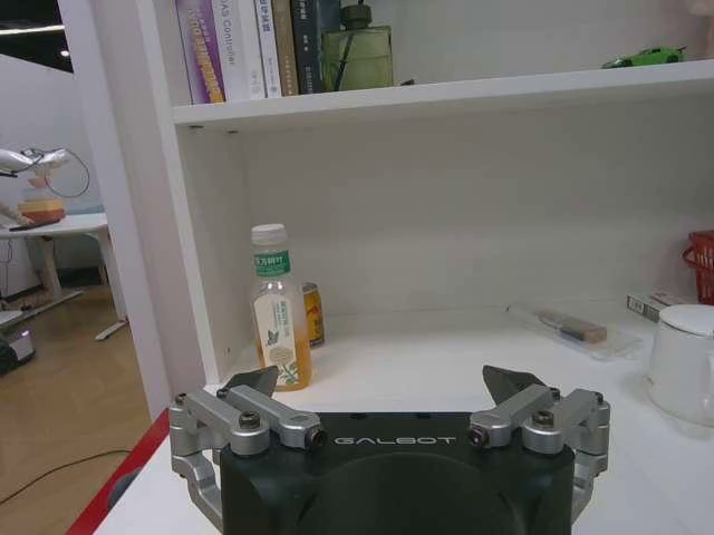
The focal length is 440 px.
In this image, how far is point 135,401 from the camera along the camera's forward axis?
2009 mm

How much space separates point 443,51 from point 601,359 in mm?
501

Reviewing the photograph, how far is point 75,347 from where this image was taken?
2670mm

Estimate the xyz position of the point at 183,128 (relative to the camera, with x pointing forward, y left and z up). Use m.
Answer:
(0.508, 0.206, 0.168)

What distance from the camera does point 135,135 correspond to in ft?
2.38

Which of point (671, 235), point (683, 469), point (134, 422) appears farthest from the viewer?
point (134, 422)

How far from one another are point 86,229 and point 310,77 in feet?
8.90

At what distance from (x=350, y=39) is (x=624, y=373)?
53.8 centimetres

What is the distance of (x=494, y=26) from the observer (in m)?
0.66

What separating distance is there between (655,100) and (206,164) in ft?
2.23

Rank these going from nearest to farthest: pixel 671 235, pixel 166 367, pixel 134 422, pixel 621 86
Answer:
pixel 621 86, pixel 671 235, pixel 166 367, pixel 134 422

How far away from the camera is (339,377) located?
1.879 ft

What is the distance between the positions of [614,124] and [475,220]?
25.8 centimetres

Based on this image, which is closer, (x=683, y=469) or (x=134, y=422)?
(x=683, y=469)

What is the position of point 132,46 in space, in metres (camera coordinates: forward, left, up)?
(0.689, 0.362, 0.360)

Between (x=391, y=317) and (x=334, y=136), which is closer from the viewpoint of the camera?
(x=334, y=136)

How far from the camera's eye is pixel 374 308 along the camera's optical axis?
0.79 meters

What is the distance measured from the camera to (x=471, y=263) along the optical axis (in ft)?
2.49

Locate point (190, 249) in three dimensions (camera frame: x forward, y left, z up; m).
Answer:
(0.524, 0.204, 0.029)

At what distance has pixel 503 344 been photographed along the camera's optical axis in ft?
2.06

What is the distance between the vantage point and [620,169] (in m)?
0.71

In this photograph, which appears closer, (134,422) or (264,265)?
(264,265)

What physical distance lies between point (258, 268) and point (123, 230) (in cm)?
39.3
